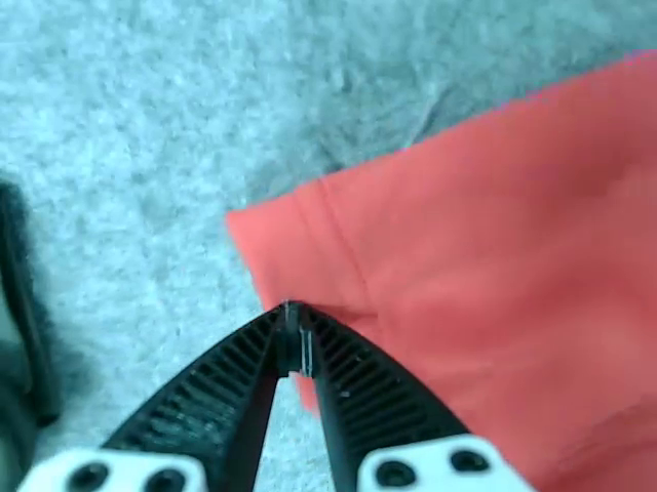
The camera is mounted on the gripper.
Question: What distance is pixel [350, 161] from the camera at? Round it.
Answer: 13 cm

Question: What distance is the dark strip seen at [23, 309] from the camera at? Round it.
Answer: 14 cm

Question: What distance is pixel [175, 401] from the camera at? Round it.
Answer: 9 cm

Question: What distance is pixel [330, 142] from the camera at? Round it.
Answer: 13 cm

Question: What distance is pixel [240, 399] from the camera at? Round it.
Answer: 9 cm

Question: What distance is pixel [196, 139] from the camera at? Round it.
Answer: 13 cm

